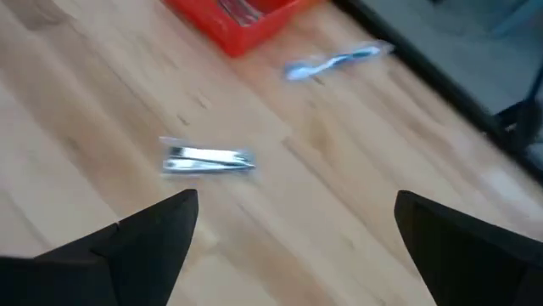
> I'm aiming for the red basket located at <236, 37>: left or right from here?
Left.
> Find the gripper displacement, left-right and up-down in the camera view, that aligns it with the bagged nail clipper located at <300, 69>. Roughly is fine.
Right 24 mm and up 35 mm.
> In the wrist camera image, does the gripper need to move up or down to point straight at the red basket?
Up.
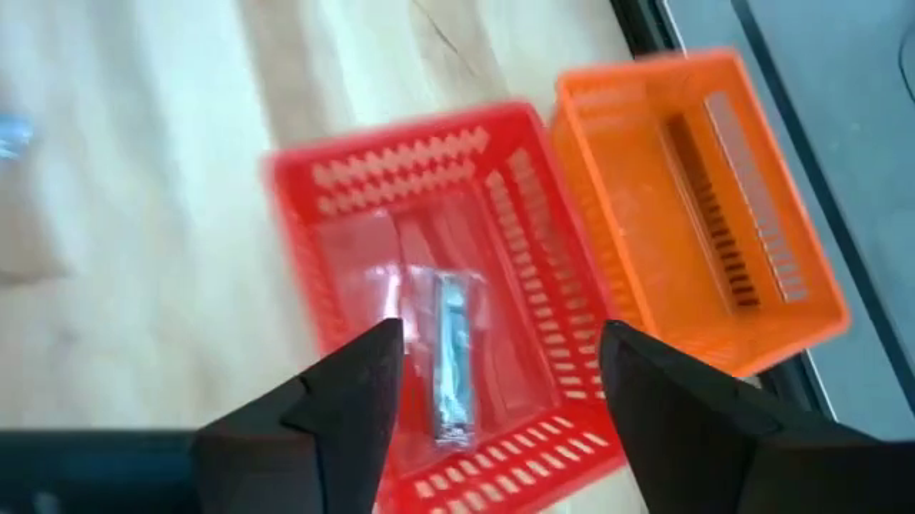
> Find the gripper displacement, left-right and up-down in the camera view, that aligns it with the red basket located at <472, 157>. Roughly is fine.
Left 4 mm and up 24 mm.
